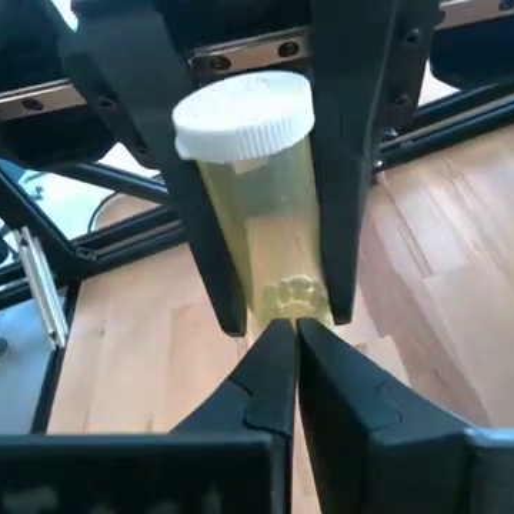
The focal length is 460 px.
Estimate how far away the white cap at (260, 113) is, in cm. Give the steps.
Actual size ≈ 2.9 cm
Edge pixels: (176, 128), (312, 105)
Size in the image = √((312 - 176)² + (128 - 105)²) = 138 px
Depth = focal length · actual size / size in the image = 460 · 2.9 / 138 = 9.7 cm
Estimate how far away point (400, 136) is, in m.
0.559
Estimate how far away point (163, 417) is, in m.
0.431
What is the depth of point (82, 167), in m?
0.504
